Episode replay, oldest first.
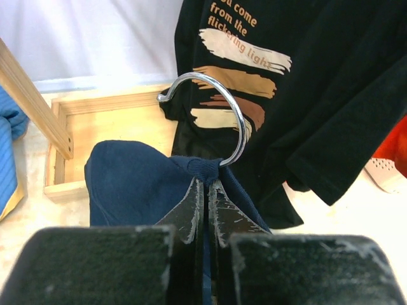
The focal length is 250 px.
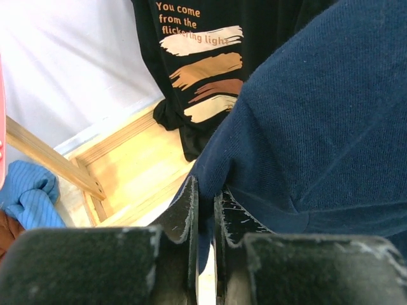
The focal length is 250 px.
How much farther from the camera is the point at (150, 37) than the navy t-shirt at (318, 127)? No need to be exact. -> about 15 inches
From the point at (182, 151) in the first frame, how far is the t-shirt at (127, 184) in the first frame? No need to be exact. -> about 13 inches
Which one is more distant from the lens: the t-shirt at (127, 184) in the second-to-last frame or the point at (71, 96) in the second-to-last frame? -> the point at (71, 96) in the second-to-last frame
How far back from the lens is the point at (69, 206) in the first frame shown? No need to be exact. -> about 19 inches
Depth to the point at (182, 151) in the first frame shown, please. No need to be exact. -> about 20 inches
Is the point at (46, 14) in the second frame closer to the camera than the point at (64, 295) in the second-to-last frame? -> no
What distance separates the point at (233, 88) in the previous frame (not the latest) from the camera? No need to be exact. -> about 18 inches
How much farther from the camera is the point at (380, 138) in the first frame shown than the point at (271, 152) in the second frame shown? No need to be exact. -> 4 inches
